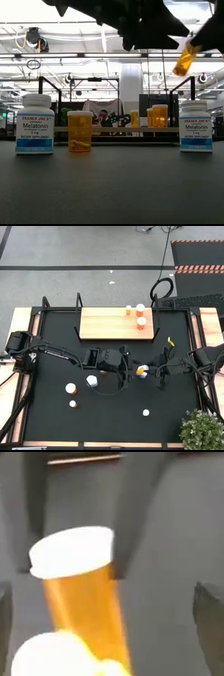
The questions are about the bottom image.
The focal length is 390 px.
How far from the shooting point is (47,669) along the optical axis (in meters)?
0.200

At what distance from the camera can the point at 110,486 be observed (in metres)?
0.408

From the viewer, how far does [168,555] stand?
0.352 m

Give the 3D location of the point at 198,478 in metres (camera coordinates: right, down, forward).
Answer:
(0.089, -0.090, 0.415)

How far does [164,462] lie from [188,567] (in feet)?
0.745

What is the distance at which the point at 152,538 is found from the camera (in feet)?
1.193

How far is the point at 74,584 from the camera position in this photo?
0.121m

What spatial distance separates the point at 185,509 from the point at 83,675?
0.890 ft

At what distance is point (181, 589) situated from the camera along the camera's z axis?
1.079ft

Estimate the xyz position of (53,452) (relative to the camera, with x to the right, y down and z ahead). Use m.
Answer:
(-0.067, -0.127, 0.432)

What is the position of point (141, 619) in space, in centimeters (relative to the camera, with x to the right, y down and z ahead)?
(2.2, 4.3, 31.2)

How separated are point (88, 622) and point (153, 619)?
7.34 inches

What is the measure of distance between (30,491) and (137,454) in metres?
0.037

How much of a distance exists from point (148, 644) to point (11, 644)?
0.340 feet

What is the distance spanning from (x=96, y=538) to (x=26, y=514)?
2.4 centimetres

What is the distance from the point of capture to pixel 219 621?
0.310ft

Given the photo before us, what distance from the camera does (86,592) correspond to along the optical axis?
12.4 cm

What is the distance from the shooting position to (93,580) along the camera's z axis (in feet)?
0.401
